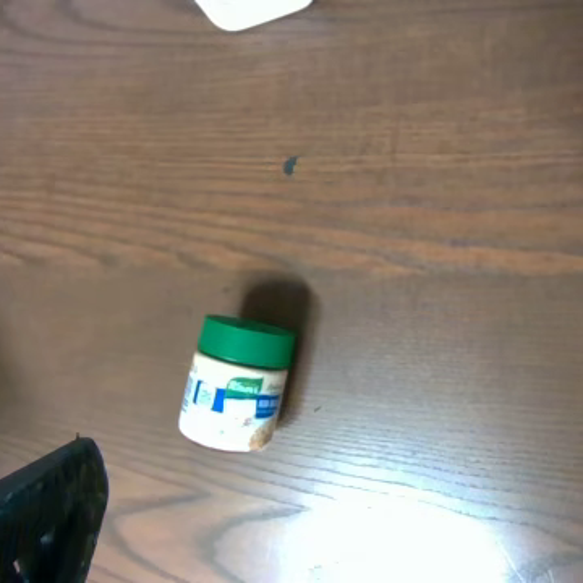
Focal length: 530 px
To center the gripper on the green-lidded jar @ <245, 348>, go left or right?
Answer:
left
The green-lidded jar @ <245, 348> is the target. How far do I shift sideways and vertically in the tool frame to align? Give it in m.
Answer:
left by 0.078; down by 0.110
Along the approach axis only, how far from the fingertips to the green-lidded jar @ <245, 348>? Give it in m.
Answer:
0.229
